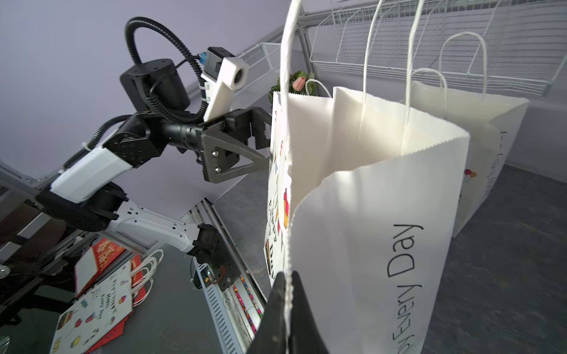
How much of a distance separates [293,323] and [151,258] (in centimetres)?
90.4

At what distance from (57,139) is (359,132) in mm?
797

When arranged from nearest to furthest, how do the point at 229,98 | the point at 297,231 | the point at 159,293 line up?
the point at 297,231 → the point at 229,98 → the point at 159,293

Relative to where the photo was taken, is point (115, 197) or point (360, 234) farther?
point (115, 197)

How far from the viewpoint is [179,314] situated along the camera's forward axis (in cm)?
58.9

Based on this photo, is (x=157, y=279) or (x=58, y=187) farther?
(x=157, y=279)

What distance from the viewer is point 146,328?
59.8 cm

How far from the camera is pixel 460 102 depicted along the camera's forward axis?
39.7cm

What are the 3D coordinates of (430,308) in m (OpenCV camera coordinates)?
(0.104, 0.091, 0.141)

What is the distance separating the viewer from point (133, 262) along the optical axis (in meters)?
0.778

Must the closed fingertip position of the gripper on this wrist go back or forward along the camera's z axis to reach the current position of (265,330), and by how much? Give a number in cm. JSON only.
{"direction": "back", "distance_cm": 3.3}

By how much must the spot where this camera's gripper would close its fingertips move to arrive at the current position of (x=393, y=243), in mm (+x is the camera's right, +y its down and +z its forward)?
(62, -12, 20)

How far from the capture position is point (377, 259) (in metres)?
0.117

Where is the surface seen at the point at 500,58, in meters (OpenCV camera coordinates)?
(0.473, -0.232, 0.433)

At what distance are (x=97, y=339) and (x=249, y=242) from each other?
53.3 centimetres

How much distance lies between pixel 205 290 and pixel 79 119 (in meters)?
0.589

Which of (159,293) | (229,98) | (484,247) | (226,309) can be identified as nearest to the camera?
(229,98)

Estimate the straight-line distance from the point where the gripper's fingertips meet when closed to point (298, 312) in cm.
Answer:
2.7

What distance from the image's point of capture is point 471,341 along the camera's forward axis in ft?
1.201

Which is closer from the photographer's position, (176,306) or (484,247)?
(484,247)

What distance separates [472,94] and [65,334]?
50.98 inches

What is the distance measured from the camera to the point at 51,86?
0.510 metres

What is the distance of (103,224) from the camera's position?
1.376 ft

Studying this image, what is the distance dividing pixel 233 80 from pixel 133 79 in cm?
12.9

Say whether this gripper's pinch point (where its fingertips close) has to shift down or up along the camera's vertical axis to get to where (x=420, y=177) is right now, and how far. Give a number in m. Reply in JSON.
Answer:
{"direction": "up", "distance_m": 0.048}

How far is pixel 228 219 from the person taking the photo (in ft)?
2.509

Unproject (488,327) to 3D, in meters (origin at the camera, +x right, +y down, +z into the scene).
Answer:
(0.379, 0.271, 0.369)
